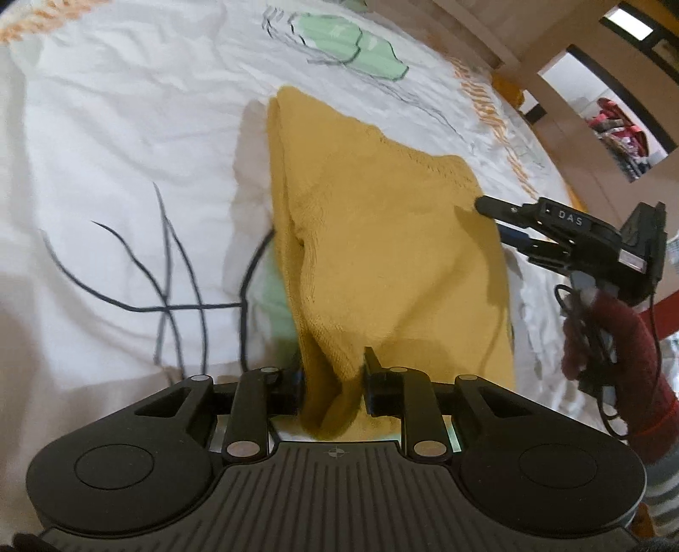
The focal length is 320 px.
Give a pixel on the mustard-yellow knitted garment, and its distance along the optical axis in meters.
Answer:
(382, 238), 0.182 meters

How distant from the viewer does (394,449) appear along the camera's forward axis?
61 mm

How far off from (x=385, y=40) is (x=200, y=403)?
2.298 ft

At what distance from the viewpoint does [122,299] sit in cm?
11.8

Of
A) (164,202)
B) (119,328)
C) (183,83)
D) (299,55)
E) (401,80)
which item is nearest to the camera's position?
(119,328)

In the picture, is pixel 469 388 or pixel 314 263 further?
pixel 314 263

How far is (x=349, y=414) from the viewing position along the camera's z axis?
0.414ft

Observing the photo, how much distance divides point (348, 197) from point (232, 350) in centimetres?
10.7

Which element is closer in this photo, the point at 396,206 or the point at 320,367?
the point at 320,367

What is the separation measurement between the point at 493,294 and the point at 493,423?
0.178 meters

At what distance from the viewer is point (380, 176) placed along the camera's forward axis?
204 mm

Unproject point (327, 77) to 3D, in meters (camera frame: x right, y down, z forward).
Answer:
(-0.008, -0.249, 0.323)

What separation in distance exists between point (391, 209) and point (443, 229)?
47 mm

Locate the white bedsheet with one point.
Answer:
(127,140)

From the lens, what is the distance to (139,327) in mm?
118

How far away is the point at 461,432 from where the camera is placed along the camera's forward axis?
0.077 metres

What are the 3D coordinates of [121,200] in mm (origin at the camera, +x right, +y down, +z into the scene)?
(-109, -42, 131)

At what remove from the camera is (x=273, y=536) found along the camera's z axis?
0.124 feet

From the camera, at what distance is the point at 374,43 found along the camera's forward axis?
1.562ft
